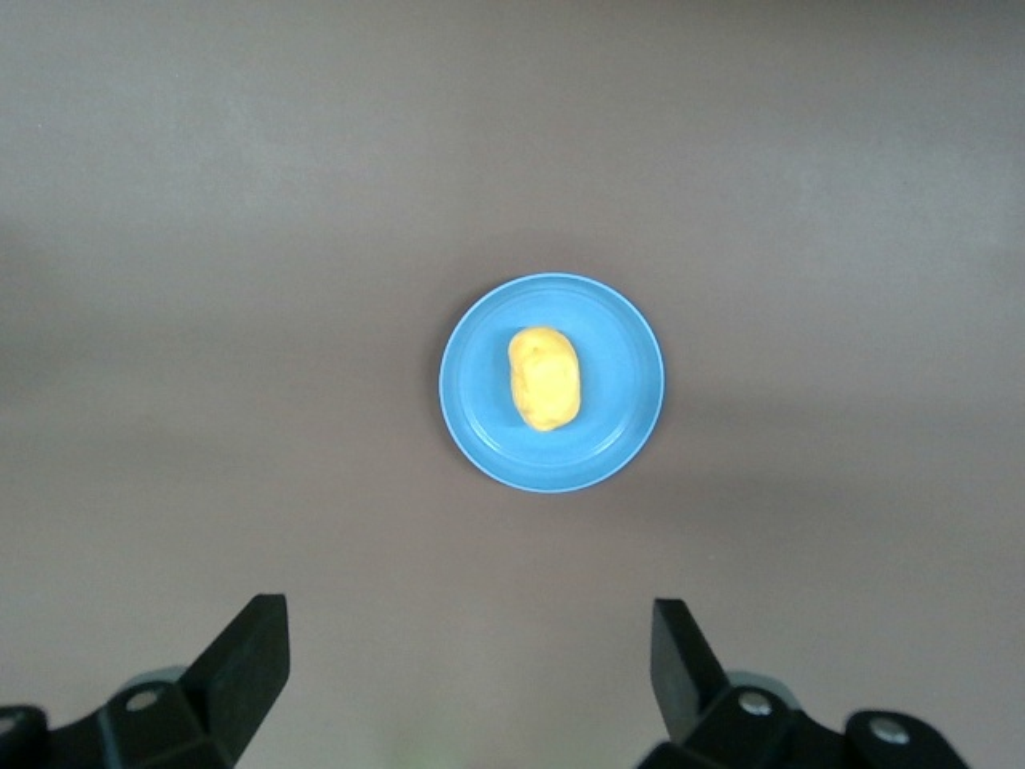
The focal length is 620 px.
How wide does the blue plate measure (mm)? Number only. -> 198
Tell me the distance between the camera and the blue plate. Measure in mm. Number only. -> 575
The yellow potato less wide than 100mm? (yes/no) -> yes
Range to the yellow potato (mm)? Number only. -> 518
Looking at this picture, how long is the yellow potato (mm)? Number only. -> 89
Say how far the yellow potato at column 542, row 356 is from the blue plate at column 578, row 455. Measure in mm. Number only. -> 112
